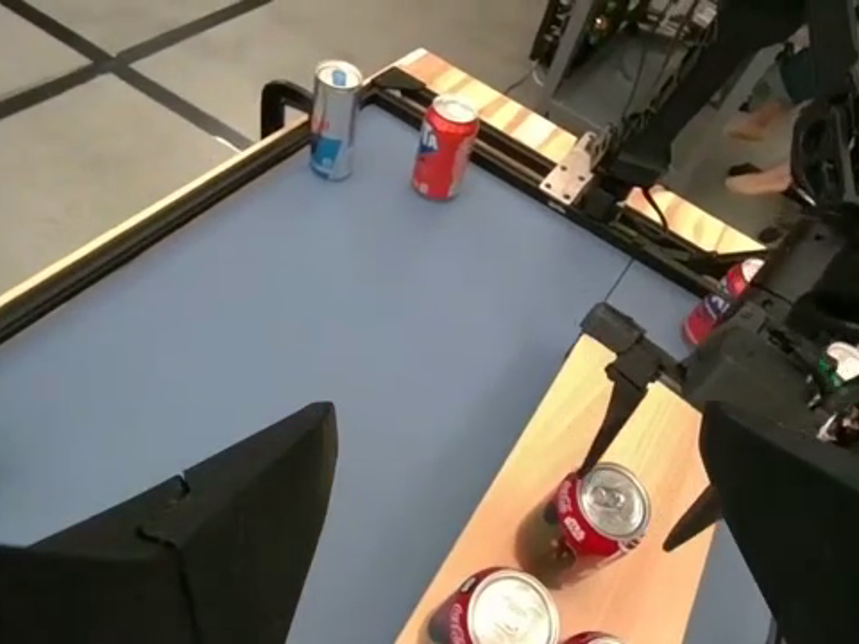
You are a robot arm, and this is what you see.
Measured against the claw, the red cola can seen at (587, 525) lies right.
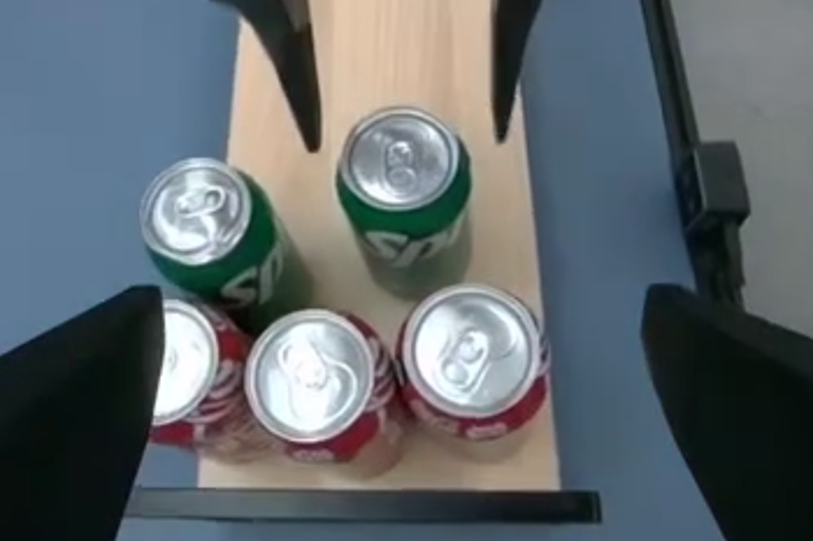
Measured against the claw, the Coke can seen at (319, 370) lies left.
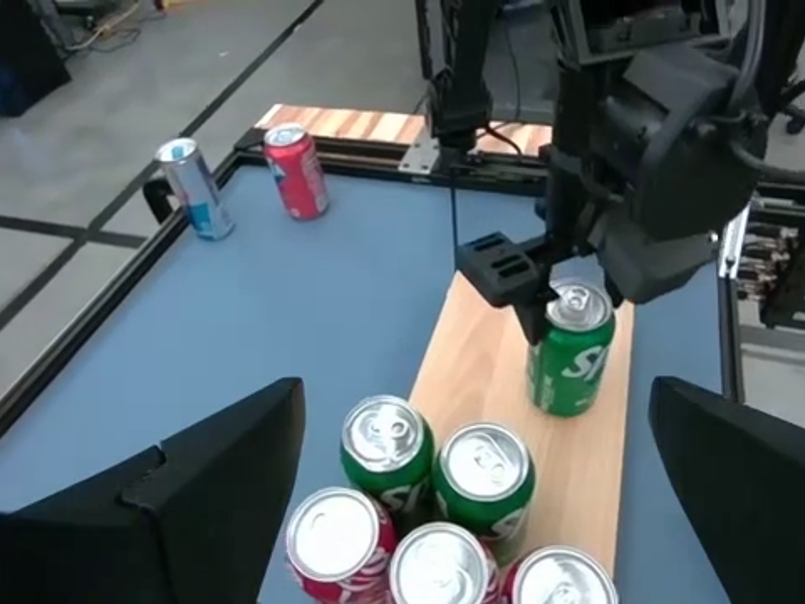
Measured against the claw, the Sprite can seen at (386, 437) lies left.
